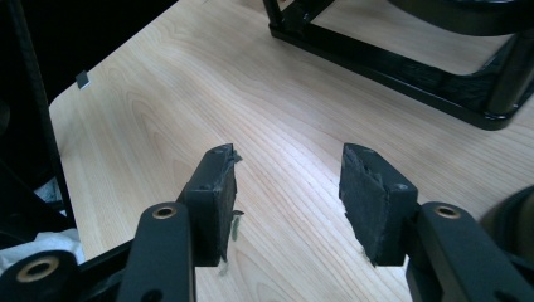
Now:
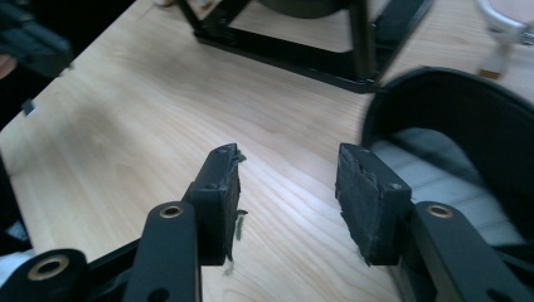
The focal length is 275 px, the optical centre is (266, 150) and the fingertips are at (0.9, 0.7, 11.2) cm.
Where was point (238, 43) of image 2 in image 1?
[324, 44]
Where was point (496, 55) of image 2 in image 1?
out of view
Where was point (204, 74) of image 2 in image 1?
[279, 74]
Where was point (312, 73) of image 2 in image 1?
[422, 95]
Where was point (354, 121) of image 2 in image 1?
[474, 162]
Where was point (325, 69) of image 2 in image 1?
[440, 94]
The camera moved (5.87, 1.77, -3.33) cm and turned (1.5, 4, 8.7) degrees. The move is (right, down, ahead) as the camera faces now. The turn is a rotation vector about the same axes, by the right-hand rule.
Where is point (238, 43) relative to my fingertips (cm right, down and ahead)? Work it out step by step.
Same point in image 1: (324, 44)
Lens distortion: small
Without the rotation = (324, 44) rotated by (-1.5, -4, -8.7) degrees = (288, 47)
Disparity in x = 288 − 238 = 50 px
Pixels from centre = 288 − 266 = 22 px
Depth = (focal length × move right − pixels from centre × move ahead) ÷ disparity = (275 × 5.87 − 22 × (-3.33)) ÷ 50 = (1614.25 − (-73.26)) ÷ 50 = 1687.51 ÷ 50 = 33.8 cm
Right of the camera = (x − centre x) × depth ÷ focal length = (238 − 266) × 33.8 ÷ 275 = -3.4 cm
Down from the camera = (y − centre y) × depth ÷ focal length = (43 − 150) × 33.8 ÷ 275 = -13.2 cm
From the fingertips = (right, down, depth) − fingertips = (-3.4, -13.2, 33.8) − (0.9, 0.7, 11.2) = (-4.3, -13.9, 22.6) cm
Would closing now pinch that exact spot? no
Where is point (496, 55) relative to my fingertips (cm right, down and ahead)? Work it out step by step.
Same point in image 1: out of view, so can't triangulate
Depth by eye ≈ 20.4 cm
Right of the camera ≈ 17.3 cm
Down from the camera ≈ -7.1 cm
From the fingertips = (right, down, depth) − fingertips = (17.3, -7.1, 20.4) − (0.9, 0.7, 11.2) = (16.4, -7.8, 9.2) cm
Would closing now pinch that exact spot? no
